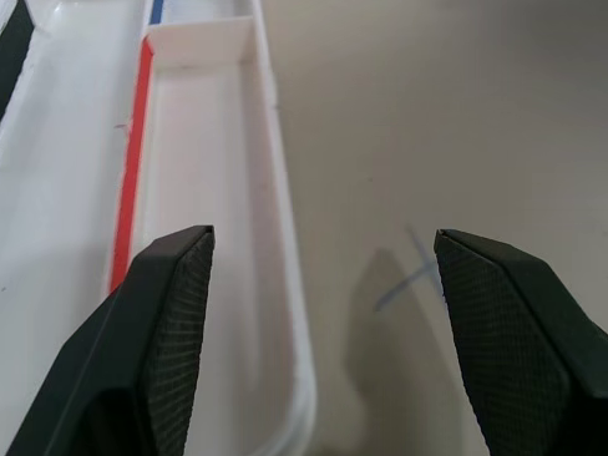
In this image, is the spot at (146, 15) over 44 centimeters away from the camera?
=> No
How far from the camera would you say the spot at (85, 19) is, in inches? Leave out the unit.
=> 8.0
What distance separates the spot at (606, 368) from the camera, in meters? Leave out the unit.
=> 0.061
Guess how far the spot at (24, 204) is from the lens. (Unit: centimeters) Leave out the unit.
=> 14.6
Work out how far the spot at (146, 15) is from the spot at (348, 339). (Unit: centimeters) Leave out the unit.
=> 14.4
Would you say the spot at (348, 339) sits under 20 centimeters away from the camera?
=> Yes
